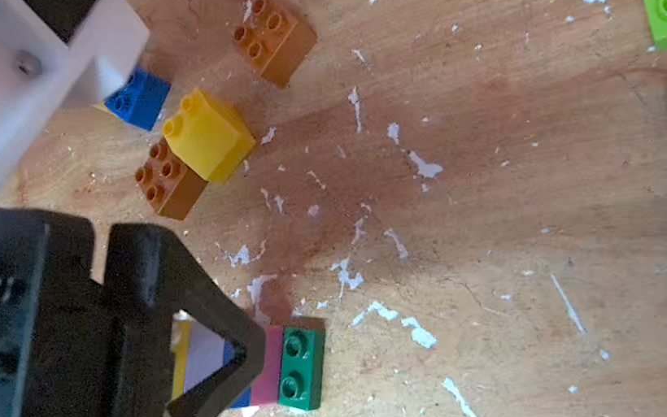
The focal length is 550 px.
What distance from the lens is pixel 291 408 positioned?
0.252 meters

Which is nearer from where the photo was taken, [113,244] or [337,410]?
[113,244]

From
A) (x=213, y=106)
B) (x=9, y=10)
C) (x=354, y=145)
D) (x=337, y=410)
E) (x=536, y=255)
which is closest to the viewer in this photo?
(x=9, y=10)

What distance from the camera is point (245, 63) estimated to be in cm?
30.9

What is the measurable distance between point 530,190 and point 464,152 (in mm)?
31

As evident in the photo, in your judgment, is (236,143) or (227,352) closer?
(227,352)

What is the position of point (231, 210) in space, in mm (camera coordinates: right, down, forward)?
(-57, 0, 294)

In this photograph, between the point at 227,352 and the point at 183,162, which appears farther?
the point at 183,162

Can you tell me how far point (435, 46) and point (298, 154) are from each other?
0.266 feet

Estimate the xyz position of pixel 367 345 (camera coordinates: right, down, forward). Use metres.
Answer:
(0.013, 0.054, 0.238)

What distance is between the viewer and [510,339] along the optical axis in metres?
0.209

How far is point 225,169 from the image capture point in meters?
0.291

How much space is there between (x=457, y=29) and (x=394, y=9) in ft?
0.114

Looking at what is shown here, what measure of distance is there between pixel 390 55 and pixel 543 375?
142 millimetres

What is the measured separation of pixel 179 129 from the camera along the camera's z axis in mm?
283

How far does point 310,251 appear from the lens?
262 millimetres

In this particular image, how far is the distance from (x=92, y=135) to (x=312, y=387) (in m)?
0.248

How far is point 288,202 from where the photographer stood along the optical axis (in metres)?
0.274

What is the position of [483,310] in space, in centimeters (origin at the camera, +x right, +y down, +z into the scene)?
(5.6, 3.5, 21.5)

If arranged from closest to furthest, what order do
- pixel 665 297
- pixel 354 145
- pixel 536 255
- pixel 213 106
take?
pixel 665 297, pixel 536 255, pixel 354 145, pixel 213 106

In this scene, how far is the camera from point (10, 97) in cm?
14.3

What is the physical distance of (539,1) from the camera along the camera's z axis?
225 millimetres

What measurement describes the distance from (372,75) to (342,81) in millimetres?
17
